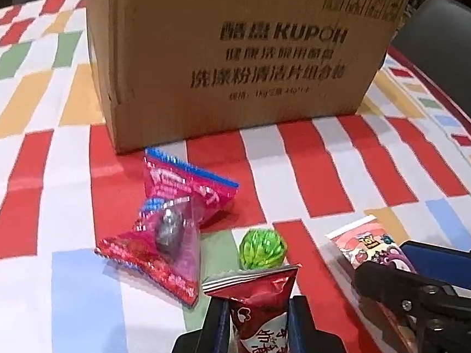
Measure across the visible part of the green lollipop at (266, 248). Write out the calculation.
Actual span: about 2.4 cm
Opposite edges: (239, 248), (286, 248)
Apparent span = 286 - 239 = 47 px
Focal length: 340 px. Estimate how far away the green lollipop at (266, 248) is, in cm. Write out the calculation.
Distance from the camera = focal length * actual span / apparent span = 340 * 2.4 / 47 = 17.4 cm
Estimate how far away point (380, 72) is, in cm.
40.9
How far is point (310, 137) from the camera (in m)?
0.275
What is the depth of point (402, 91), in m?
0.387
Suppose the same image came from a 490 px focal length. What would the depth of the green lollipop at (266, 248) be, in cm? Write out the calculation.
Distance from the camera = focal length * actual span / apparent span = 490 * 2.4 / 47 = 25.0 cm
